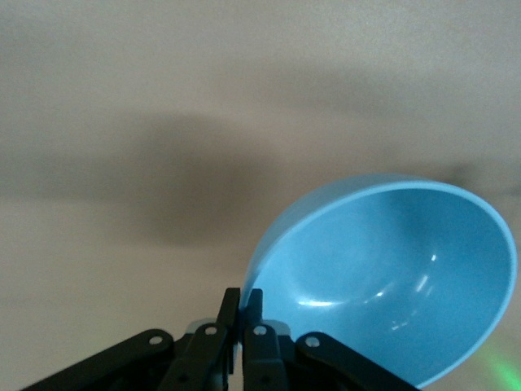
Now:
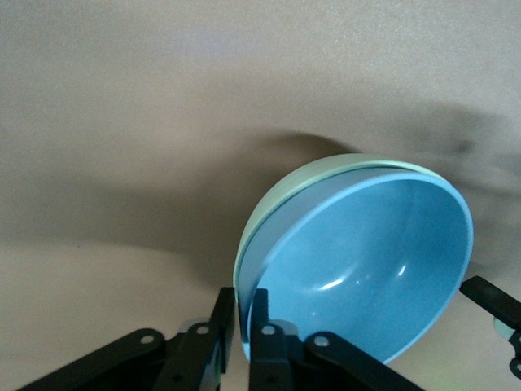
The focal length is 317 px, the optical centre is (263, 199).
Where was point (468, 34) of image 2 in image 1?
[465, 121]
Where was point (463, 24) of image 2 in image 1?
[461, 116]
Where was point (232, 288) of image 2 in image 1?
on the gripper
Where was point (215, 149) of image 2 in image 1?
hidden
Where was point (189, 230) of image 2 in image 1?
hidden
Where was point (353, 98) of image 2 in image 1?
[405, 161]
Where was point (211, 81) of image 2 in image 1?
[330, 165]
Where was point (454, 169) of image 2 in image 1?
[465, 189]
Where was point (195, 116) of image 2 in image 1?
[321, 182]
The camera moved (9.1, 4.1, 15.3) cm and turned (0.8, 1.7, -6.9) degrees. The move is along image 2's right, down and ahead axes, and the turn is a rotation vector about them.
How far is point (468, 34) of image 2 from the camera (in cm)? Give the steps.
In image 1: (465, 121)
Lens distortion: small
With the camera's turn undone = (465, 121) rotated by (-0.8, -1.7, 6.9) degrees = (459, 151)
Shift in y = 151 - 34 = 117 px
Pixels from centre = 151 - 199 = -48 px
Depth = (focal length * move down - pixels from centre * move ahead) / shift = (317 * 4.1 - (-48) * 15.3) / 117 = (1299.7 - (-734.4)) / 117 = 2034.1 / 117 = 17.4 cm
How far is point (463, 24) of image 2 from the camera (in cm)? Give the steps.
In image 1: (461, 116)
Lens distortion: small
With the camera's turn undone = (461, 116) rotated by (-0.8, -1.7, 6.9) degrees = (456, 145)
Shift in y = 145 - 24 = 121 px
Pixels from centre = 145 - 199 = -54 px
Depth = (focal length * move down - pixels from centre * move ahead) / shift = (317 * 4.1 - (-54) * 15.3) / 121 = (1299.7 - (-826.2)) / 121 = 2125.9 / 121 = 17.6 cm
